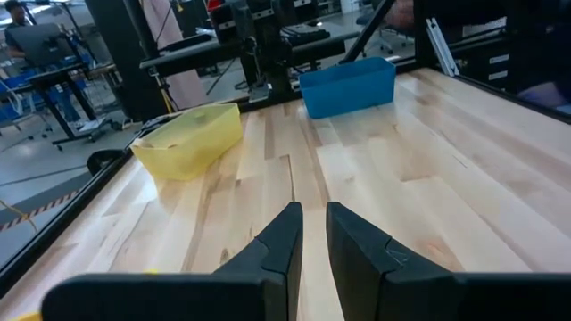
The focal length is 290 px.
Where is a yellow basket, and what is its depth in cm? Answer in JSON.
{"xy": [177, 151], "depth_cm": 46.3}
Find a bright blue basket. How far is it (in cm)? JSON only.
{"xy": [350, 87], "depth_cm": 55.2}
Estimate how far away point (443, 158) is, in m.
0.367
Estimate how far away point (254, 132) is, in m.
0.601
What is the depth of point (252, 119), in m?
0.671
